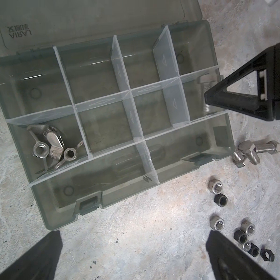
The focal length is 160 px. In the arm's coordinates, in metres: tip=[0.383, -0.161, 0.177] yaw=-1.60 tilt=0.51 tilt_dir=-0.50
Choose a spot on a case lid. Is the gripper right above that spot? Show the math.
Case lid: at (87, 16)
Spot straight below the gripper: (107, 180)
Error right in the picture ≈ -0.030 m
Error up in the picture ≈ 0.234 m
Picture right, in the arm's axes = (cos(yaw), sin(yaw)) = (cos(-1.60), sin(-1.60)) = (-0.029, -1.000)
Picture up, in the arm's axes = (-sin(yaw), cos(yaw)) = (1.000, -0.029)
Move = error right × picture right + error up × picture up = -0.030 × (-0.029, -1.000) + 0.234 × (1.000, -0.029) = (0.235, 0.023) m
Target = tip + move = (0.383, -0.161) + (0.235, 0.023) = (0.618, -0.138) m
Distance to move = √(0.235² + 0.023²) = 0.236 m
Lined up (within 0.02 m)? 0.236 ≥ 0.02, so no
